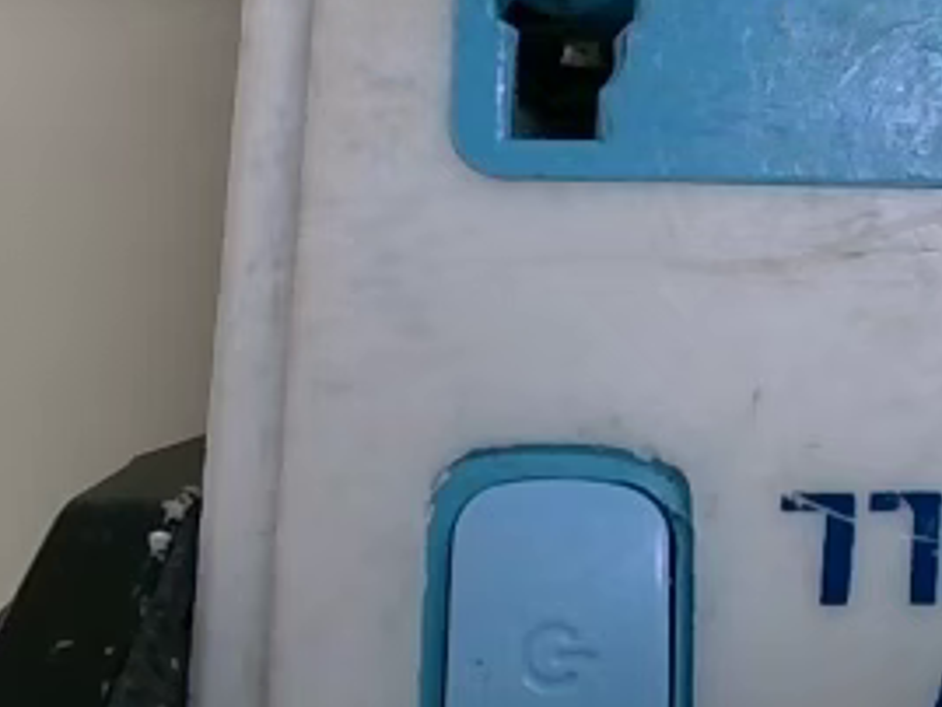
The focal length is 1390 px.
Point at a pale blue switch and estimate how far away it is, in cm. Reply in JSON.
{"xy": [558, 579], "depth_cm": 7.1}
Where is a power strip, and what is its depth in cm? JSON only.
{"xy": [761, 649], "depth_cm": 7.1}
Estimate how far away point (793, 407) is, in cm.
7.3
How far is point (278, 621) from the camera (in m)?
0.07
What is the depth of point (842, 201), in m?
0.07
